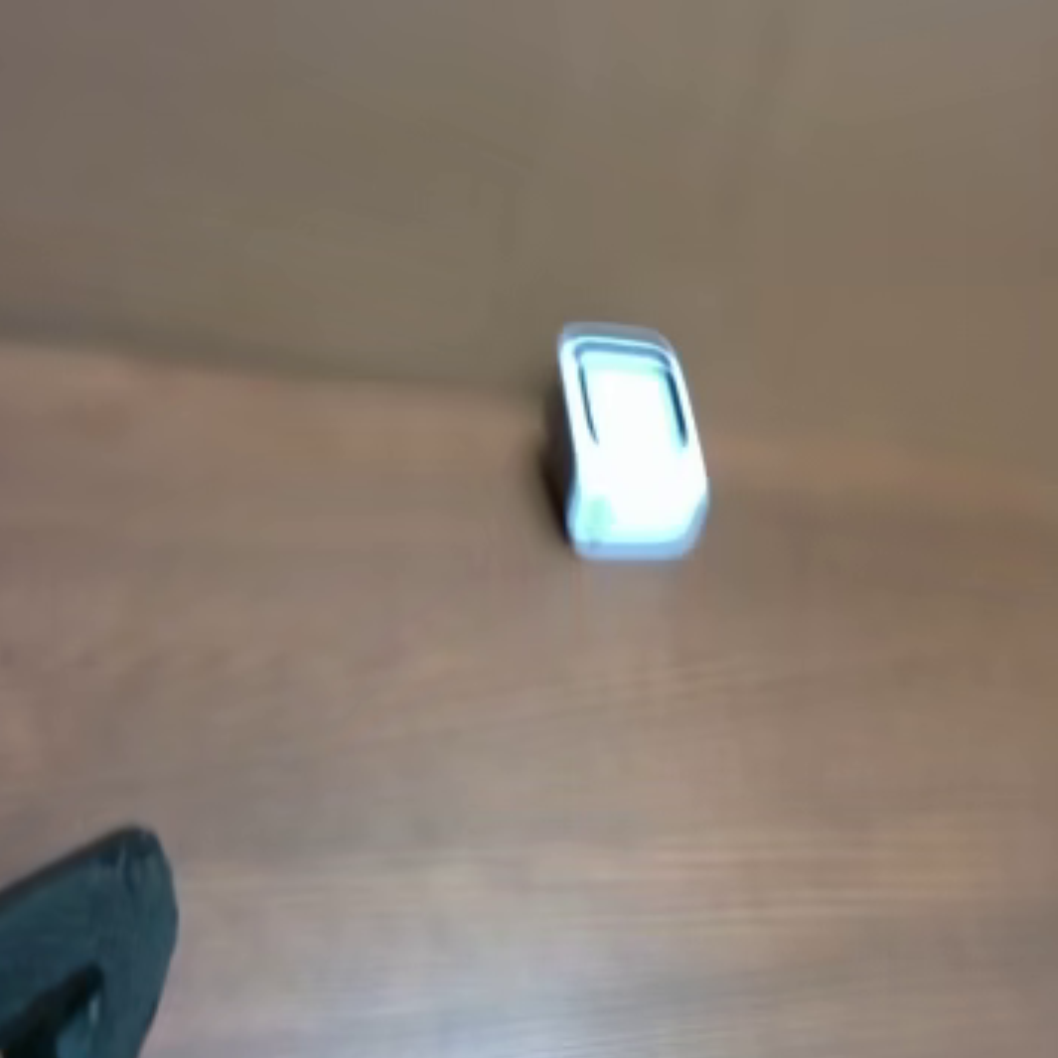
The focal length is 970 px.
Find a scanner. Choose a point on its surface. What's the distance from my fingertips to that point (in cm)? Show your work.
Where the fingertips would meet: pixel (652, 882), depth ~ 9.5 cm
Scanner: pixel (633, 442), depth ~ 62.3 cm
Forward = object depth - fingertip depth = 62.3 - 9.5 = 52.8 cm
Right of the fingertips ~ -1.8 cm
Down from the fingertips ~ -9.6 cm
Straight-line distance = sqrt(forward**2 + right**2 + down**2) = sqrt(52.8**2 + (-1.8)**2 + (-9.6)**2) = 53.7 cm
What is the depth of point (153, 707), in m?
0.462
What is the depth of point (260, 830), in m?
0.434
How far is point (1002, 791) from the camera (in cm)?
59.2
